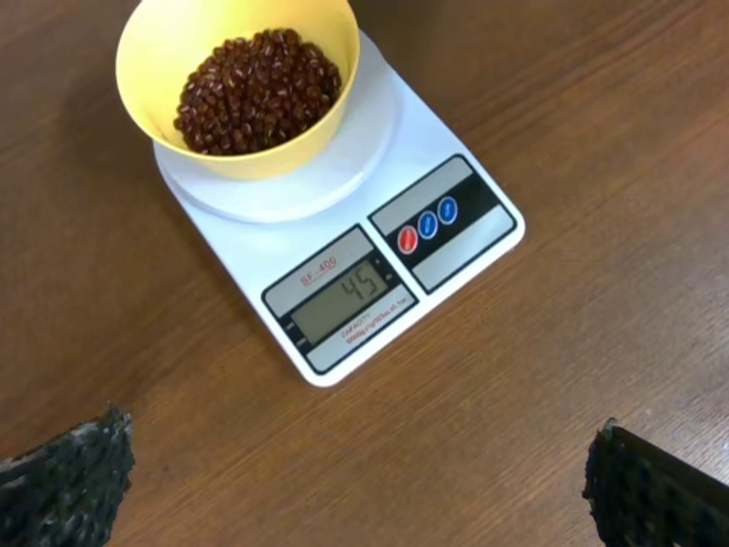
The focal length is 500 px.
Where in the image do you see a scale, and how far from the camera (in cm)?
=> <334, 242>, 27.6 centimetres
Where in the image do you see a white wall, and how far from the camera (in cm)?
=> Not in this picture.
